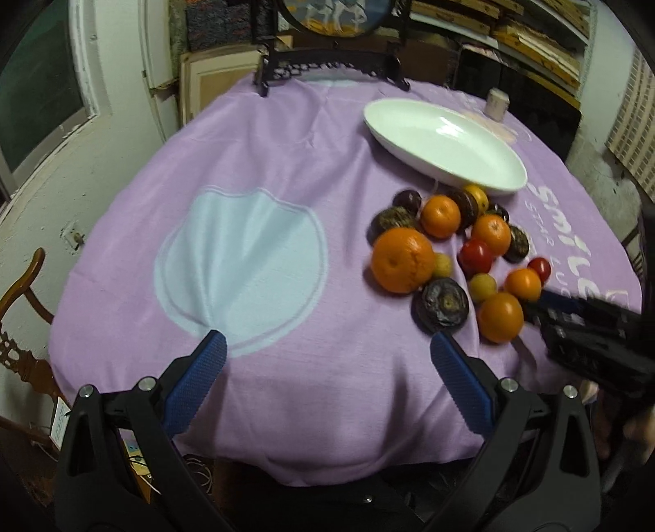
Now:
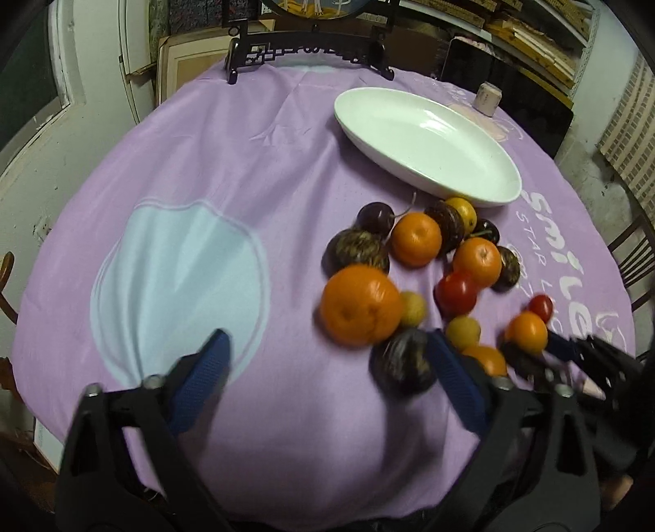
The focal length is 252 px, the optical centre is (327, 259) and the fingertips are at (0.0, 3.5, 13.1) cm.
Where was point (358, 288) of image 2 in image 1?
[401, 239]
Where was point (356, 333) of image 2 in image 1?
[401, 276]
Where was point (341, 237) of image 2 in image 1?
[381, 214]
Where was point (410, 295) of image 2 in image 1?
[439, 255]
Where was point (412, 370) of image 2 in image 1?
[446, 309]
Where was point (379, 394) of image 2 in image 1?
[421, 332]
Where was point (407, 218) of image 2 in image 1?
[431, 200]
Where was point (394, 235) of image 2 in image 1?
[422, 214]
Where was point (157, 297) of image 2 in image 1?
[226, 262]
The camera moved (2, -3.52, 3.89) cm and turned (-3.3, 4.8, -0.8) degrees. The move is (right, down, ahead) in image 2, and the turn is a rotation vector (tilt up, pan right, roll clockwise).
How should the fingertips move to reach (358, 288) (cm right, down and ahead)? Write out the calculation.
In image 1: (401, 239)
Lens distortion: small
With the camera's turn undone = (401, 239) rotated by (3.3, -4.8, 0.8) degrees = (379, 226)
Parallax in y = 226 − 288 = -62 px
Pixels from centre = 226 − 259 = -33 px
Depth = (focal length × move down − pixels from centre × move ahead) / parallax = (252 × (-3.52) − (-33) × 3.89) / (-62) = (-887.04 − (-128.37)) / (-62) = -758.67 / (-62) = 12.2 cm
Right of the camera = (x − centre x) × depth / focal length = (358 − 327) × 12.2 / 252 = 1.5 cm
Down from the camera = (y − centre y) × depth / focal length = (288 − 259) × 12.2 / 252 = 1.4 cm
Offset = (right, down, depth) − fingertips = (1.5, 1.4, 12.2) − (0.0, 3.5, 13.1) = (1.5, -2.1, -0.9) cm
Would closing now pinch that exact spot? no
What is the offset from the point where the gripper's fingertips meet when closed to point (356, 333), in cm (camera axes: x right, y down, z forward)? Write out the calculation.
In image 1: (401, 276)
Lens distortion: small
With the camera's turn undone = (401, 276) rotated by (3.3, -4.8, 0.8) degrees = (378, 262)
Parallax in y = 262 − 333 = -71 px
Pixels from centre = 262 − 259 = 3 px
Depth = (focal length × move down − pixels from centre × move ahead) / parallax = (252 × (-3.52) − 3 × 3.89) / (-71) = (-887.04 − 11.67) / (-71) = -898.71 / (-71) = 12.7 cm
Right of the camera ≈ 1.5 cm
Down from the camera ≈ 3.9 cm
Offset = (right, down, depth) − fingertips = (1.5, 3.9, 12.7) − (0.0, 3.5, 13.1) = (1.5, 0.4, -0.4) cm
Would closing now pinch that exact spot? yes
